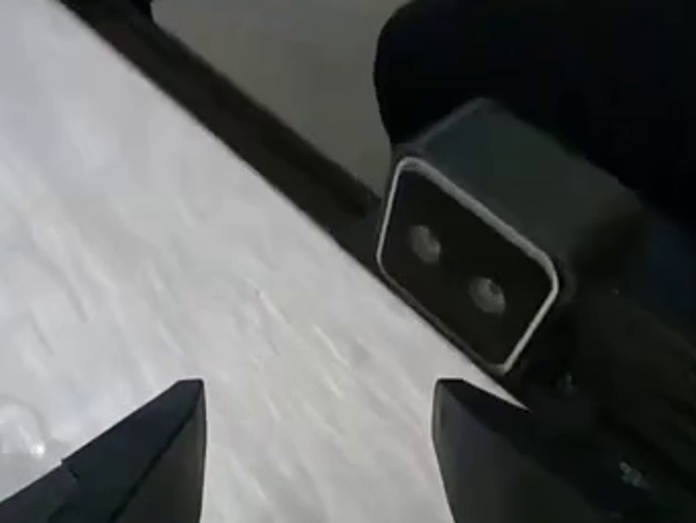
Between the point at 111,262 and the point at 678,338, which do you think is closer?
the point at 678,338

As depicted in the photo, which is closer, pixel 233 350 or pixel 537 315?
pixel 537 315

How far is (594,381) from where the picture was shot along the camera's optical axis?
14.3cm

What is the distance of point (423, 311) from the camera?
0.534 ft

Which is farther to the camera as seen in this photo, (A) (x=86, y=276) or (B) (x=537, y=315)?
(A) (x=86, y=276)

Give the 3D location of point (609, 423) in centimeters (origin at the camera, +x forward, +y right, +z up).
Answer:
(14.7, 5.5, -3.5)

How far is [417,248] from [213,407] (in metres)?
0.062

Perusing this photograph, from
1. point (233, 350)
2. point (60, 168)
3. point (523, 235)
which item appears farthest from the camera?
point (60, 168)

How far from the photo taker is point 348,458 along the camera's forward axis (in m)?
0.151

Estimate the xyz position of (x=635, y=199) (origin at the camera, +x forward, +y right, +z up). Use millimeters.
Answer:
(138, 56, 12)

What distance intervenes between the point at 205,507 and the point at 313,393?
0.122 feet

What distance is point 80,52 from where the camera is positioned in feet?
0.751

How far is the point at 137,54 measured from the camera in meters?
0.227

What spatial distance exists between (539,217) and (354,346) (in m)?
0.058

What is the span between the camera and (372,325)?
170 millimetres

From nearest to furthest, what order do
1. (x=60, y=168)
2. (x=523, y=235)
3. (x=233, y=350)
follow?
(x=523, y=235), (x=233, y=350), (x=60, y=168)

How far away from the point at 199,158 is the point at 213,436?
0.088 meters

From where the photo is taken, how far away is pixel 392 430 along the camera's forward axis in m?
0.155

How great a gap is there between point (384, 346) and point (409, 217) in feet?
0.125

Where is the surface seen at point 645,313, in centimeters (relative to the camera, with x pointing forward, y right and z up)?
(13.0, 5.5, -1.0)

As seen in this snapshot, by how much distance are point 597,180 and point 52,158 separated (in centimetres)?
15.7

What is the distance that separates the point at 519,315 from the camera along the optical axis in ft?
0.448

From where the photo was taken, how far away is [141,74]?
0.221m
